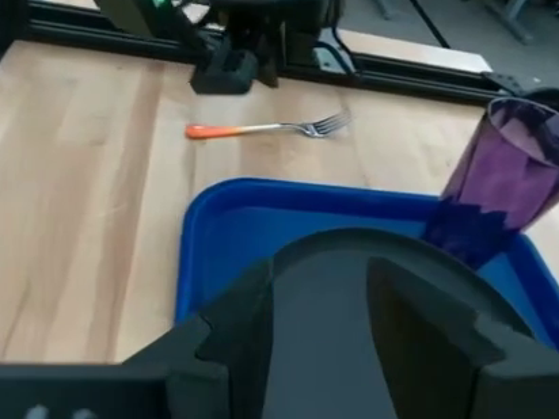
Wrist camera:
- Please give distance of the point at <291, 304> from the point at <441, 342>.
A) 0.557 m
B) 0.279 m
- B
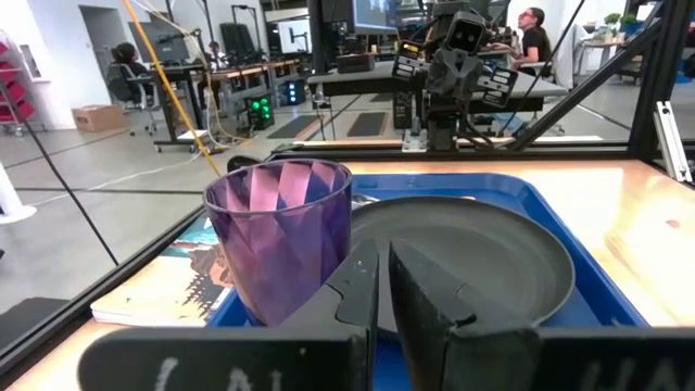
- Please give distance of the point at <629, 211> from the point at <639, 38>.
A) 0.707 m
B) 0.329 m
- B
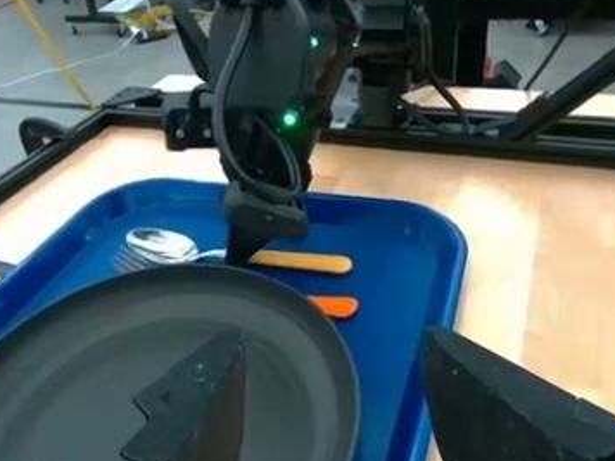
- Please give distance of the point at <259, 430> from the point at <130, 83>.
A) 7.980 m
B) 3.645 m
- B
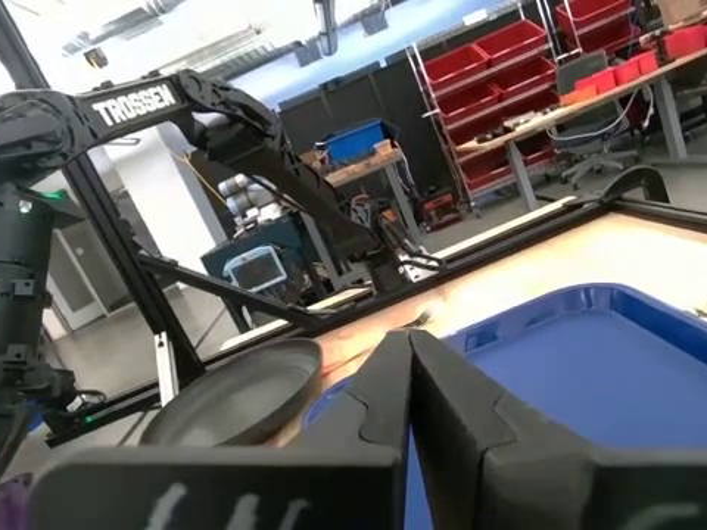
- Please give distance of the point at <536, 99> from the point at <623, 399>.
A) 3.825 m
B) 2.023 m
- A
